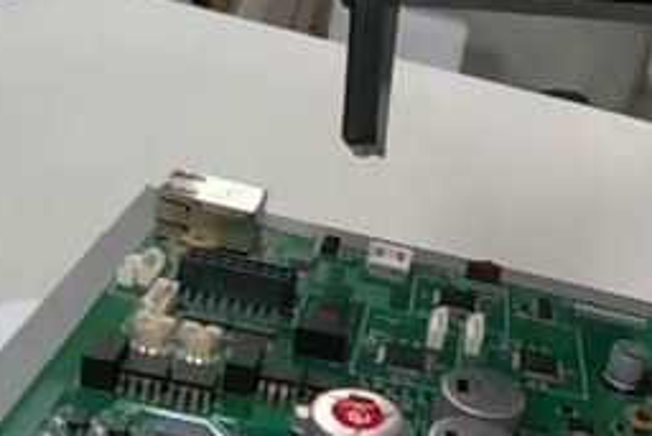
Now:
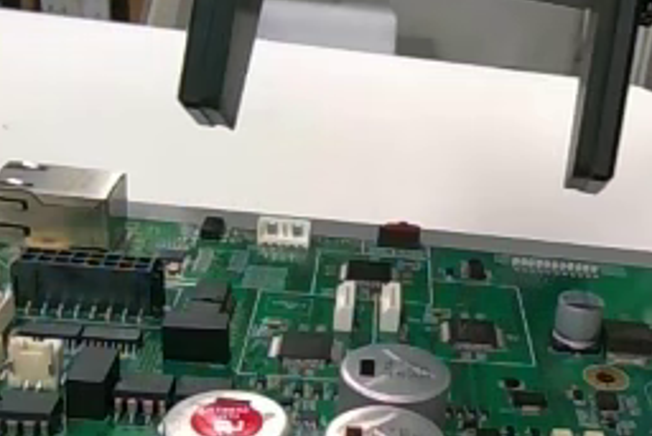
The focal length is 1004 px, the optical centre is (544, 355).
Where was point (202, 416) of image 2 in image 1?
[340, 407]
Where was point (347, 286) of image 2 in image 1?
[440, 311]
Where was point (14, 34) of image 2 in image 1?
[117, 11]
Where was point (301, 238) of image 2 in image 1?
[403, 263]
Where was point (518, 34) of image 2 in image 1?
[583, 61]
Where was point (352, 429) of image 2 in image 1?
[450, 433]
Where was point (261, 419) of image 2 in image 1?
[382, 415]
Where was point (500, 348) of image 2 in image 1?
[559, 379]
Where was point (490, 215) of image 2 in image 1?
[541, 243]
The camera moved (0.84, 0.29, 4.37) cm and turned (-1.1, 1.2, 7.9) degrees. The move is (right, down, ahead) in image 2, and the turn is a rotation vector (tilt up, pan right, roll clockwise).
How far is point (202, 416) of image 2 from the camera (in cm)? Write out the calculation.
Match in image 1: (340, 407)
Lens distortion: small
Corrected for the turn = (340, 407) rotated by (1.1, -1.2, -7.9) degrees = (326, 417)
Parallax in x = 326 - 202 = 124 px
Pixels from centre = 326 - 544 = -218 px
Depth = (focal length * move right - pixels from centre * move ahead) / parallax = (1004 * 0.84 - (-218) * 4.37) / 124 = (843.36 - (-952.66)) / 124 = 1796.02 / 124 = 14.5 cm
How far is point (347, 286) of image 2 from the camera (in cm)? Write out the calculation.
Match in image 1: (440, 311)
Lens distortion: small
Corrected for the turn = (440, 311) rotated by (1.1, -1.2, -7.9) degrees = (412, 308)
Parallax in x = 412 - 347 = 65 px
Pixels from centre = 412 - 544 = -132 px
Depth = (focal length * move right - pixels from centre * move ahead) / parallax = (1004 * 0.84 - (-132) * 4.37) / 65 = (843.36 - (-576.84)) / 65 = 1420.2 / 65 = 21.8 cm
